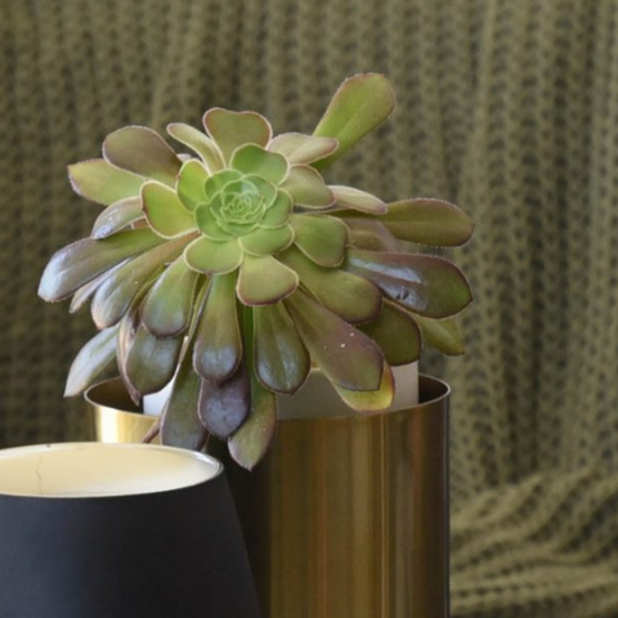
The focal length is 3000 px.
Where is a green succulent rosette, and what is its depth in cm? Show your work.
Location: (255, 272)
Opposite edges: (41, 287), (469, 236)
Span in pixels = sqrt((469 - 41)**2 + (287 - 236)**2) = 431 px
True span ~ 11.8 cm
Depth = focal length * true span / span in pixels = 3000 * 11.8 / 431 = 82.1 cm
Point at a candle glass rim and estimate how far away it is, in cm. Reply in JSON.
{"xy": [97, 486], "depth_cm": 80.9}
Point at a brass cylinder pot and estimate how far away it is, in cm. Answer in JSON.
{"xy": [344, 613], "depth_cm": 85.9}
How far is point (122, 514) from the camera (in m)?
0.746
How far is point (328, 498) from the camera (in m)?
0.854
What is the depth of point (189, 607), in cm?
75.6
